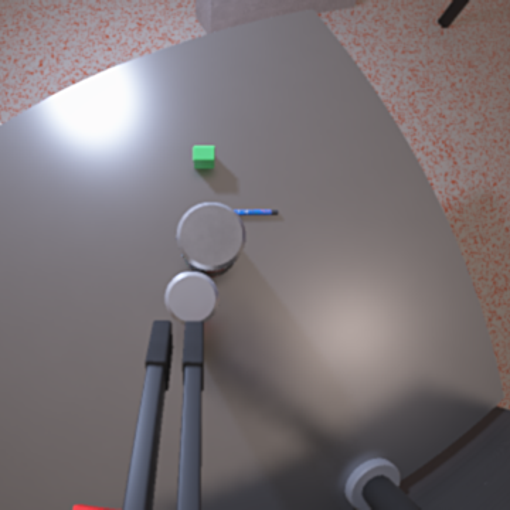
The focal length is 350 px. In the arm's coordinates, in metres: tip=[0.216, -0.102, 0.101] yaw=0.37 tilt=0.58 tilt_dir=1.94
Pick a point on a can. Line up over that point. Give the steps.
Can: at (191, 298)
Where the gripper would land: (193, 317)
Offset right in the image ≈ -0.002 m
Offset up in the image ≈ 0.018 m
Image right, in the arm's axes = (cos(yaw), sin(yaw)) = (cos(0.37), sin(0.37)) = (0.932, 0.362)
Image up, in the arm's axes = (-sin(yaw), cos(yaw)) = (-0.362, 0.932)
Move = offset right × image right + offset up × image up = -0.002 × (0.932, 0.362) + 0.018 × (-0.362, 0.932) = (-0.008, 0.016) m
New position = tip + move = (0.216, -0.102) + (-0.008, 0.016) = (0.208, -0.086) m
Length of the move = √((-0.008)² + 0.016²) = 0.018 m
Lined up before moving (within 0.02 m)? 0.018 < 0.02, so yes
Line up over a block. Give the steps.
Block: at (204, 156)
Where the gripper would land: (193, 317)
Offset right in the image ≈ 0.011 m
Offset up in the image ≈ 0.210 m
Image right, in the arm's axes = (cos(yaw), sin(yaw)) = (cos(0.37), sin(0.37)) = (0.932, 0.362)
Image up, in the arm's axes = (-sin(yaw), cos(yaw)) = (-0.362, 0.932)
Move = offset right × image right + offset up × image up = 0.011 × (0.932, 0.362) + 0.210 × (-0.362, 0.932) = (-0.066, 0.200) m
New position = tip + move = (0.216, -0.102) + (-0.066, 0.200) = (0.150, 0.098) m
Length of the move = √((-0.066)² + 0.200²) = 0.211 m
Lined up before moving (within 0.02 m)? 0.211 ≥ 0.02, so no
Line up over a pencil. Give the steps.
Pencil: at (257, 211)
Where the gripper would land: (193, 317)
Offset right in the image ≈ 0.083 m
Offset up in the image ≈ 0.138 m
Image right, in the arm's axes = (cos(yaw), sin(yaw)) = (cos(0.37), sin(0.37)) = (0.932, 0.362)
Image up, in the arm's axes = (-sin(yaw), cos(yaw)) = (-0.362, 0.932)
Move = offset right × image right + offset up × image up = 0.083 × (0.932, 0.362) + 0.138 × (-0.362, 0.932) = (0.027, 0.159) m
New position = tip + move = (0.216, -0.102) + (0.027, 0.159) = (0.243, 0.057) m
Length of the move = √(0.027² + 0.159²) = 0.161 m
Lined up before moving (within 0.02 m)? 0.161 ≥ 0.02, so no
